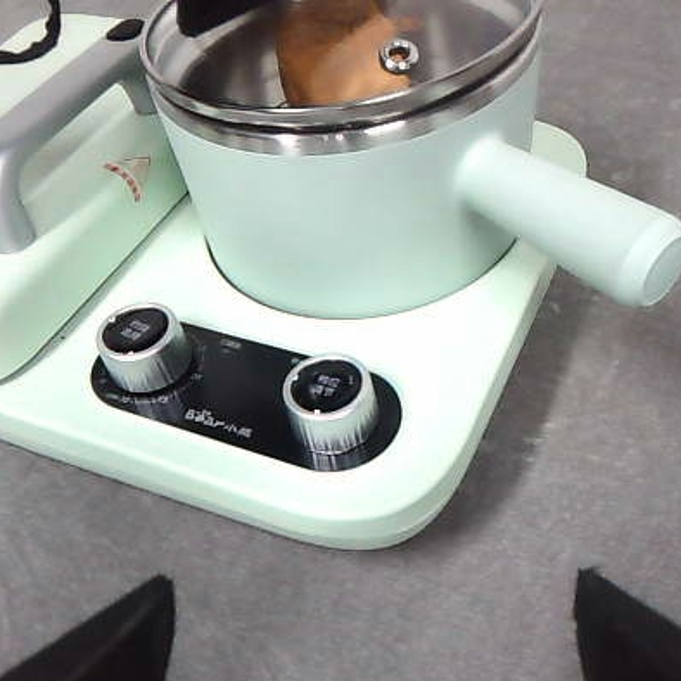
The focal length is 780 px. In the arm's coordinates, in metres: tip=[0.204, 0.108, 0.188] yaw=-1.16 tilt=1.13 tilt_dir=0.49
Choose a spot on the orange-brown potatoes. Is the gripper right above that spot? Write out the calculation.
Orange-brown potatoes: pixel (324, 52)
Where the gripper would land: below the picture
Gap right in the picture: about -0.023 m
Gap up in the picture: about 0.255 m
Picture right, in the arm's axes = (cos(yaw), sin(yaw)) = (cos(-1.16), sin(-1.16)) = (0.399, -0.917)
Picture up, in the arm's axes = (-sin(yaw), cos(yaw)) = (0.917, 0.399)
Move = gap right * picture right + gap up * picture up = -0.023 * (0.399, -0.917) + 0.255 * (0.917, 0.399) = (0.225, 0.123) m
Goal = tip + move = (0.204, 0.108) + (0.225, 0.123) = (0.429, 0.231) m
Length of the move = sqrt(0.225^2 + 0.123^2) = 0.256 m
Lined up (within 0.02 m)? 0.256 >= 0.02, so no
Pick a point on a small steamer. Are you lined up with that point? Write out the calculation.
Small steamer: pixel (348, 197)
Where the gripper would land: below the picture
Gap right in the picture: about -0.017 m
Gap up in the picture: about 0.187 m
Picture right, in the arm's axes = (cos(yaw), sin(yaw)) = (cos(-1.16), sin(-1.16)) = (0.399, -0.917)
Picture up, in the arm's axes = (-sin(yaw), cos(yaw)) = (0.917, 0.399)
Move = gap right * picture right + gap up * picture up = -0.017 * (0.399, -0.917) + 0.187 * (0.917, 0.399) = (0.165, 0.090) m
Goal = tip + move = (0.204, 0.108) + (0.165, 0.090) = (0.369, 0.198) m
Length of the move = sqrt(0.165^2 + 0.090^2) = 0.188 m
Lined up (within 0.02 m)? 0.188 >= 0.02, so no
